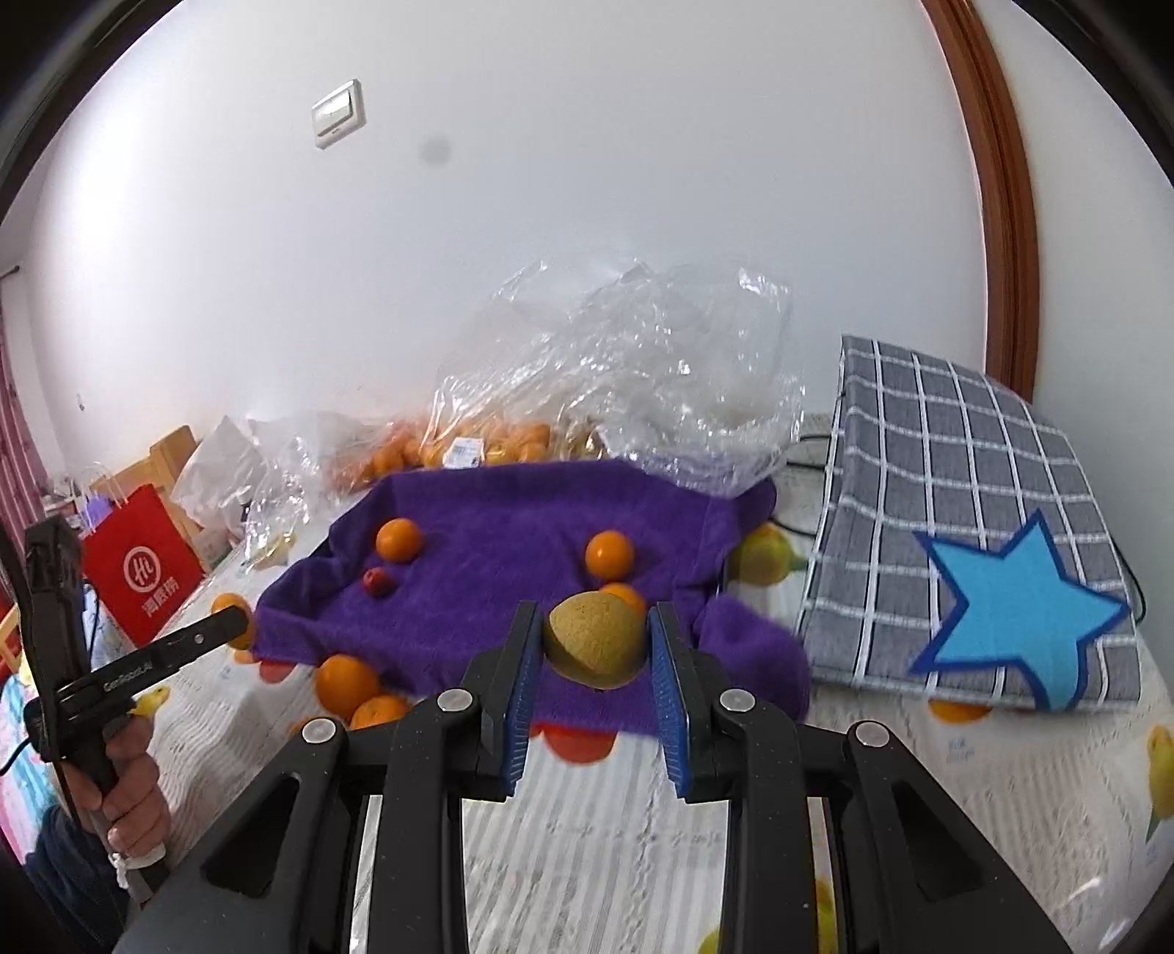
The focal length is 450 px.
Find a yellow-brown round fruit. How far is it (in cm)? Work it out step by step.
Position in the image: (596, 641)
Endpoints: (581, 683), (613, 594)
Apparent size = √((613 − 581)² + (683 − 594)²) = 95 px
True size ≈ 2.4 cm
Distance from the camera = focal length × true size ÷ apparent size = 450 × 2.4 ÷ 95 = 11.4 cm
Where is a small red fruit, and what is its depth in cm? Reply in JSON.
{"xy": [376, 584], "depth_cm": 31.4}
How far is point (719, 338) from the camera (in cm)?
31.3
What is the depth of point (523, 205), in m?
0.437
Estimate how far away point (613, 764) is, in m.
0.189
